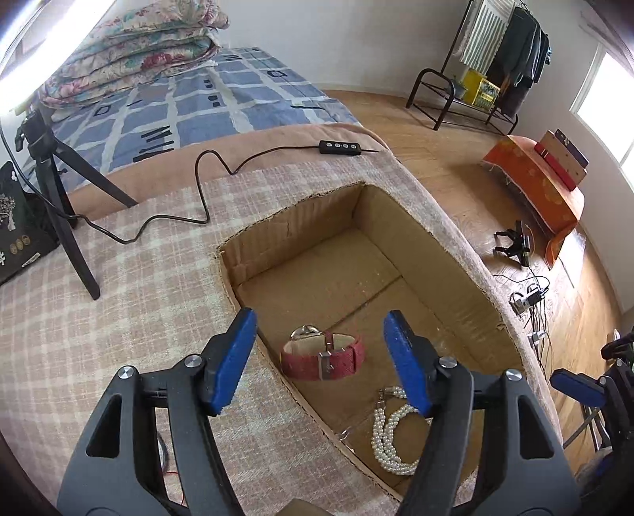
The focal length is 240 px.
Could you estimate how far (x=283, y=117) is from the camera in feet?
1.438

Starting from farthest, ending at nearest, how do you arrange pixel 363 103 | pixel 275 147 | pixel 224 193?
1. pixel 363 103
2. pixel 275 147
3. pixel 224 193

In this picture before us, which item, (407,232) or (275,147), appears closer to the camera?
(407,232)

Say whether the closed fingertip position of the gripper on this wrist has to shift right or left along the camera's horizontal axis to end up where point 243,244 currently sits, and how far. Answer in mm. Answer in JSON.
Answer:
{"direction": "left", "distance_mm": 59}

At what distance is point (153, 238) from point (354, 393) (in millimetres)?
255

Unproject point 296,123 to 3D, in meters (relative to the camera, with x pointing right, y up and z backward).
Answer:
(-0.043, 0.248, -0.431)

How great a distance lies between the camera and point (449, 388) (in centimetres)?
6.0

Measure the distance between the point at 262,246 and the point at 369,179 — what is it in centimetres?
20.7

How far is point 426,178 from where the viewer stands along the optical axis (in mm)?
976

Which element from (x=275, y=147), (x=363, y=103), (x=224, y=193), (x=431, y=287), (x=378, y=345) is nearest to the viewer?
(x=378, y=345)

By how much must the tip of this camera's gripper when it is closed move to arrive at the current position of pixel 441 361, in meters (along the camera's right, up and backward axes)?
(0.044, -0.005, 0.057)

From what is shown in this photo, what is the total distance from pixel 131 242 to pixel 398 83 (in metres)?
2.025

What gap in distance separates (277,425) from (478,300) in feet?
0.675

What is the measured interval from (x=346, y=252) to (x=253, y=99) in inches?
18.28

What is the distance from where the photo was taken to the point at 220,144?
1.090ft

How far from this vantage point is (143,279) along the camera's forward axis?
0.652 feet

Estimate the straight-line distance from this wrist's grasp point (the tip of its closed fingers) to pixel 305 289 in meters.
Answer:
0.094

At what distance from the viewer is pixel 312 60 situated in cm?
117.6

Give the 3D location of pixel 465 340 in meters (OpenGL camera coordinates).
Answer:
(0.152, -0.093, -0.208)

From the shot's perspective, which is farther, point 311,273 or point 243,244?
point 311,273

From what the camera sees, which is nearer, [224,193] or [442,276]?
[442,276]

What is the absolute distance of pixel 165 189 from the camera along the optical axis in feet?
0.871

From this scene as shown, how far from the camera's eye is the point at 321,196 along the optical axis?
0.700ft

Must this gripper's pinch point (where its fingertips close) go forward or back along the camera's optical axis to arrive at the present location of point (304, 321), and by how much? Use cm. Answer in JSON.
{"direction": "forward", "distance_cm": 7.6}

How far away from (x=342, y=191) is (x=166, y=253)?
191 mm

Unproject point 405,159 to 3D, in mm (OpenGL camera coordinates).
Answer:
(402, 423, -1027)

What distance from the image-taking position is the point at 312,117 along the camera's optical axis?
1.507 ft
